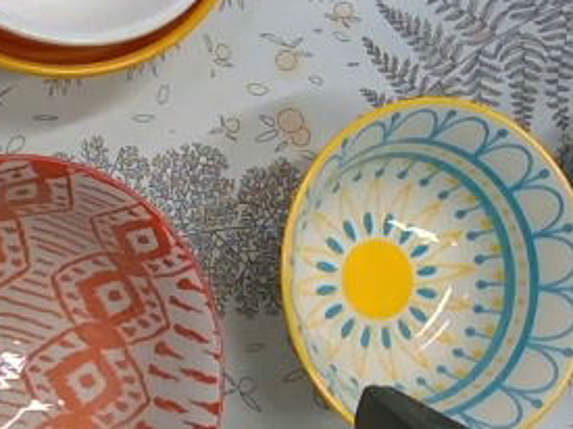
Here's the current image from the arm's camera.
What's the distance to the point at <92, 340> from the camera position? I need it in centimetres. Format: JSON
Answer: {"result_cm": 24.5}
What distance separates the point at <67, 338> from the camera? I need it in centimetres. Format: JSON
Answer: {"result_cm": 24.3}
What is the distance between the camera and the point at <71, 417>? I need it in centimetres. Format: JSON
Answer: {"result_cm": 24.0}
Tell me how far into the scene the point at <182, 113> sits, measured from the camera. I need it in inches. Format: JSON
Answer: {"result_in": 12.3}
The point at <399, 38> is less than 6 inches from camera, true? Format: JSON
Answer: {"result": false}
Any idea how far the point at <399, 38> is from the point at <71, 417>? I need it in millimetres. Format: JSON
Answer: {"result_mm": 209}
